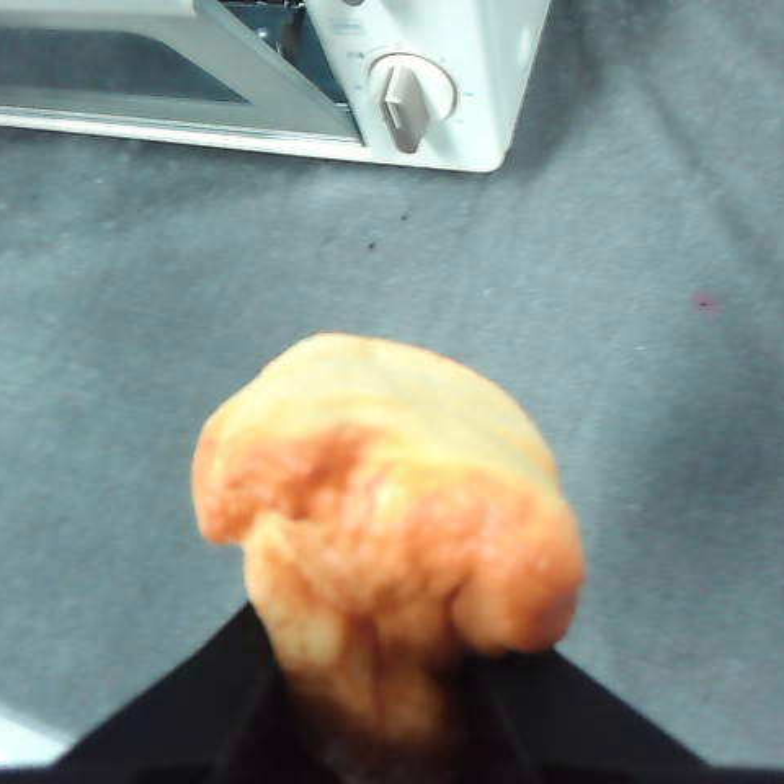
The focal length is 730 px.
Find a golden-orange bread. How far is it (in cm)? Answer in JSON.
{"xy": [383, 482], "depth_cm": 7.8}
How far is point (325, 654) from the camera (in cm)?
7.9
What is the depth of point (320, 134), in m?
0.351
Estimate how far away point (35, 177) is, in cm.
44.3
